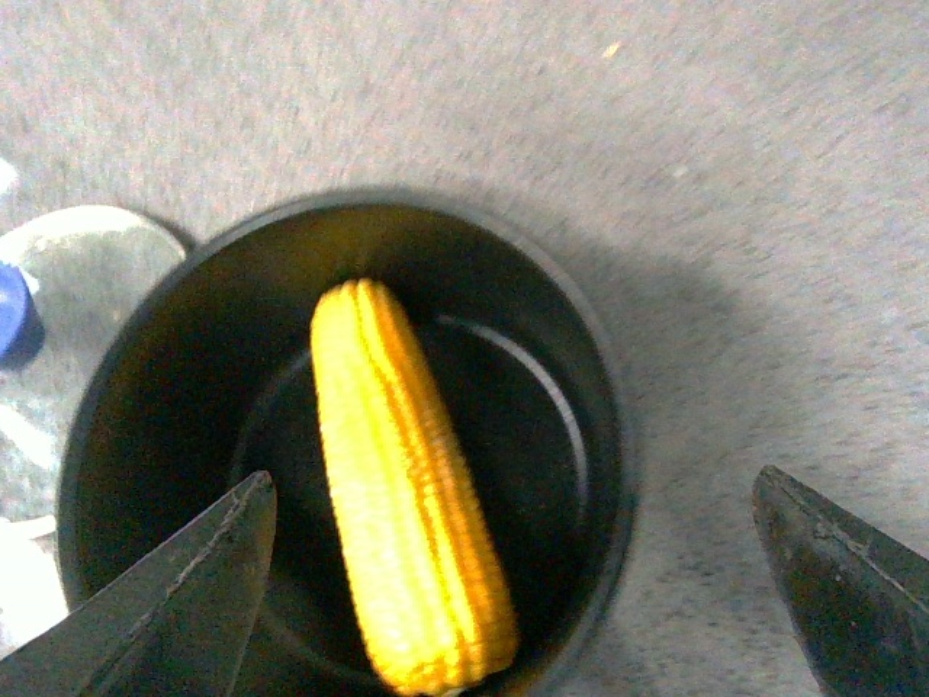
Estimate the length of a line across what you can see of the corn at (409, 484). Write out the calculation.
Real size ≈ 4.7 cm
Edges: (334, 507), (466, 468)
Size in pixels = √((466 - 334)² + (507 - 468)²) = 138 px
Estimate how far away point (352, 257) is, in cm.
22.0
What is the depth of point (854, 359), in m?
0.232
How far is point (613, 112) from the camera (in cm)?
29.1
